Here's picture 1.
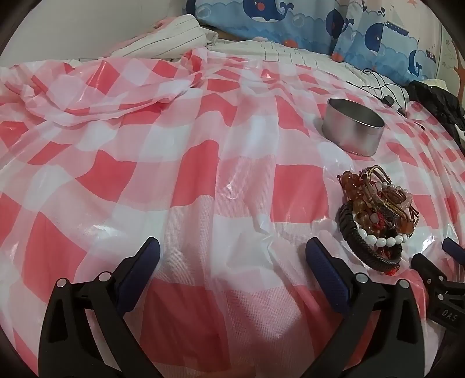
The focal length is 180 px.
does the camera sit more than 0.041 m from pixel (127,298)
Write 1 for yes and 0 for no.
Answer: 1
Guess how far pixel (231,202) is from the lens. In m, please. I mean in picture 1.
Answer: 0.126 m.
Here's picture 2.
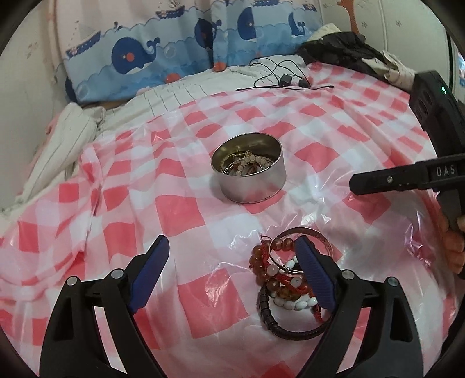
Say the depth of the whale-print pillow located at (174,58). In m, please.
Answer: 0.774 m.
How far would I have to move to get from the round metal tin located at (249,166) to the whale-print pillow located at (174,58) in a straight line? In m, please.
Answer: 0.935 m.
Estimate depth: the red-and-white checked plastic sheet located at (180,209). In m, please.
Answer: 0.210 m.
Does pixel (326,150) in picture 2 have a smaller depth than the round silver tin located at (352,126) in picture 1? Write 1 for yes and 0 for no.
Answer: 0
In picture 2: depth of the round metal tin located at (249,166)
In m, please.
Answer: 0.262 m.
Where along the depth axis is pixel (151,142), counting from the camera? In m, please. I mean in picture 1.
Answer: 0.179 m.
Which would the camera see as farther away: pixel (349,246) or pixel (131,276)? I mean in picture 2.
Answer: Pixel (349,246).
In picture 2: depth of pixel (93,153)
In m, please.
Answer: 0.343 m.
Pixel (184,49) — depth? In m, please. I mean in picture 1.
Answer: 0.493 m.
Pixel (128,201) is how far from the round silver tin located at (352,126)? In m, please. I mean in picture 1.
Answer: 0.263 m.
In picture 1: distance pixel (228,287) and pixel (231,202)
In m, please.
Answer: 0.058 m.
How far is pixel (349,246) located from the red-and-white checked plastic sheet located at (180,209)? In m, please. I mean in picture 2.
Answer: 0.198 m.
